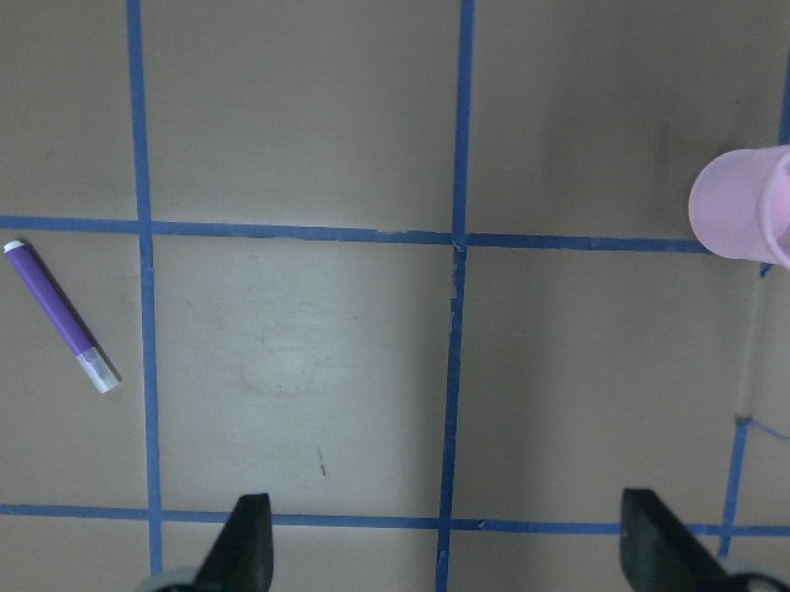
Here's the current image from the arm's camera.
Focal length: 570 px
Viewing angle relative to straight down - 10 degrees
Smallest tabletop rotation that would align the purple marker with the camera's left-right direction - 62 degrees
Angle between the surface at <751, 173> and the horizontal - 87 degrees
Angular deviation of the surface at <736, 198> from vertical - 4 degrees
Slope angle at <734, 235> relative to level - 87 degrees
